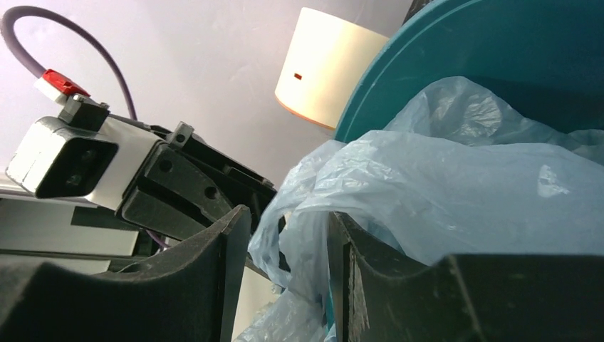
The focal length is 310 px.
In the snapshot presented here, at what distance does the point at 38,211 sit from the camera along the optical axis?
131.01 inches

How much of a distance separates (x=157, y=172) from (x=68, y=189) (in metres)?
0.05

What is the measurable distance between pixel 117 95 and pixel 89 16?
16.6 cm

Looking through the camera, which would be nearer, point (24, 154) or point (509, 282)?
point (509, 282)

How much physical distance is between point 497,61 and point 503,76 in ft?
0.06

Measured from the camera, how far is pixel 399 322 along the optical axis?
5.2cm

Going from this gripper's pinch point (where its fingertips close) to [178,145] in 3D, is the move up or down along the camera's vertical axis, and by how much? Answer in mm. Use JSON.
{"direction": "up", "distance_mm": 37}

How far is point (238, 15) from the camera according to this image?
0.67m

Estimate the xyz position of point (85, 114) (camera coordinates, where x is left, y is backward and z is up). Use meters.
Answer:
(0.127, -0.178, 0.035)

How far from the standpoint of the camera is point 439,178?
0.15m

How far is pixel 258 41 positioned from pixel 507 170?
0.66m

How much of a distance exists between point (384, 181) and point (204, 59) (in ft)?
2.21

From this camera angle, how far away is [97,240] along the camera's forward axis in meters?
3.29

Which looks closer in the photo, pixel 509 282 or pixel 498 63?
pixel 509 282

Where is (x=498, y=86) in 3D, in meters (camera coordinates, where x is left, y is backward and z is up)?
(-0.140, -0.219, 0.063)

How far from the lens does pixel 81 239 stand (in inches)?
129.24

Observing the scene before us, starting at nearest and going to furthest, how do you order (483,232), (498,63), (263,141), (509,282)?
1. (509,282)
2. (483,232)
3. (498,63)
4. (263,141)

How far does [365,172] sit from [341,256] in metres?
0.06

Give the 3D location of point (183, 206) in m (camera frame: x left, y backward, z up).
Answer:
(0.081, -0.209, -0.022)

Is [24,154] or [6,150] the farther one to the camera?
[6,150]

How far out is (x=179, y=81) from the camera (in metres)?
0.72

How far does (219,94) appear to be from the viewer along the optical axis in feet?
2.49

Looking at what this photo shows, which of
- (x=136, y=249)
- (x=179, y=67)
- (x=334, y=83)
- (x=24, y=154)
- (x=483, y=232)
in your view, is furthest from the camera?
(x=136, y=249)

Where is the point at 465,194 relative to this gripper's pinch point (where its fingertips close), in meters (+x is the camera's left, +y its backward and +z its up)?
(-0.088, -0.002, 0.007)

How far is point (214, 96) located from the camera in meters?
0.76

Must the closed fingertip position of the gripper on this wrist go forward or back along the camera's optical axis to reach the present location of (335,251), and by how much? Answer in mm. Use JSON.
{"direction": "back", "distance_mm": 36}

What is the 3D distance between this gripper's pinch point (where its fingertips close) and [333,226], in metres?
0.04
